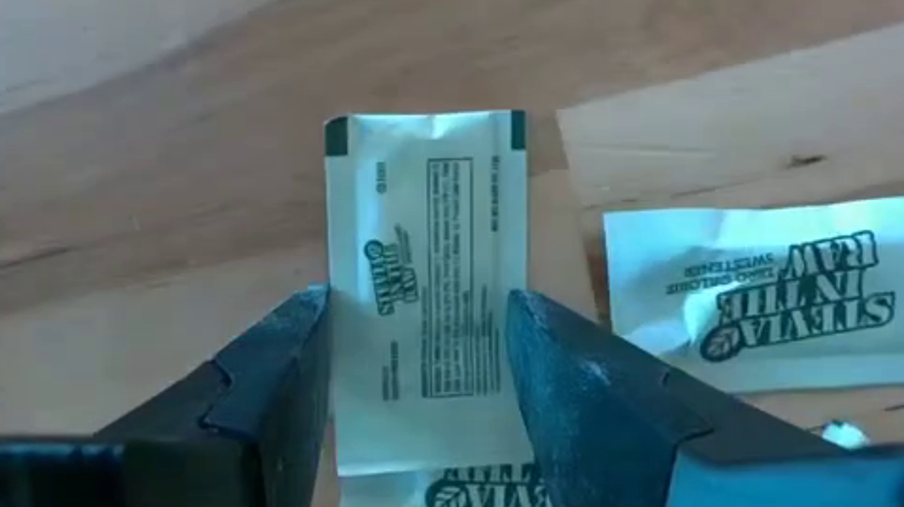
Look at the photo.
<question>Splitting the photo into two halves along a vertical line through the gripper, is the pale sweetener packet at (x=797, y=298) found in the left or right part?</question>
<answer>Right.</answer>
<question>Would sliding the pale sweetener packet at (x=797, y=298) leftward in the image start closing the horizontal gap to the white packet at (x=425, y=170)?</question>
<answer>Yes.</answer>
